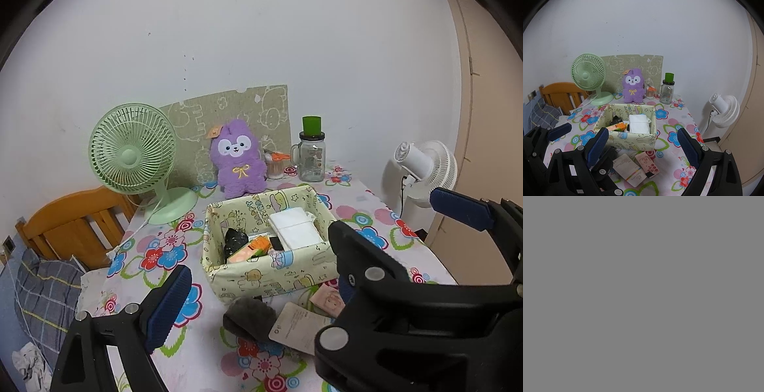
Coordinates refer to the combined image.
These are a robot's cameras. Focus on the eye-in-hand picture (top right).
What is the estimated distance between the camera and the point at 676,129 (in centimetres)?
39.1

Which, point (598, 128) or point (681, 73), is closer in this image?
point (598, 128)

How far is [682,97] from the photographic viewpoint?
0.70 m

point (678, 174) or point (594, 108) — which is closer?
point (678, 174)

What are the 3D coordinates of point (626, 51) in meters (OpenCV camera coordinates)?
(-0.110, -0.343, 0.539)

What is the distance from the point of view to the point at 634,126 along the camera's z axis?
0.30 metres

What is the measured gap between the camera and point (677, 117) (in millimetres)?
460

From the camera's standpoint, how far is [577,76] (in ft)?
1.30

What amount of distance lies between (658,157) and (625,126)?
16.0cm

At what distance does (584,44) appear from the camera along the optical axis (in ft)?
1.61

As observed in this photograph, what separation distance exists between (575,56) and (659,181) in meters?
0.92

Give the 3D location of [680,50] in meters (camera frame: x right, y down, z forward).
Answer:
(0.257, -0.356, 0.513)

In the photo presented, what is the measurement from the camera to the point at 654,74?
615 mm

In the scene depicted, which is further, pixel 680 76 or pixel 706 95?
pixel 706 95

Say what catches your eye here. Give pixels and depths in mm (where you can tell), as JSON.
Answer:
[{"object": "glass jar", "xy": [667, 92]}, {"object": "pink packet", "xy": [647, 164], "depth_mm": 247}, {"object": "floral cloth", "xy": [675, 120], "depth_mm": 440}, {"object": "fabric storage box", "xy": [628, 140], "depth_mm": 258}, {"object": "green fan", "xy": [589, 75], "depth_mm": 401}, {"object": "white folded pack", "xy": [639, 126], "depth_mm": 303}]

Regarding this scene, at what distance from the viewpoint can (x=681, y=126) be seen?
1.317 feet

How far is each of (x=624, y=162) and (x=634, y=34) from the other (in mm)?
664

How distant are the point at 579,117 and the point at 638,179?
438mm
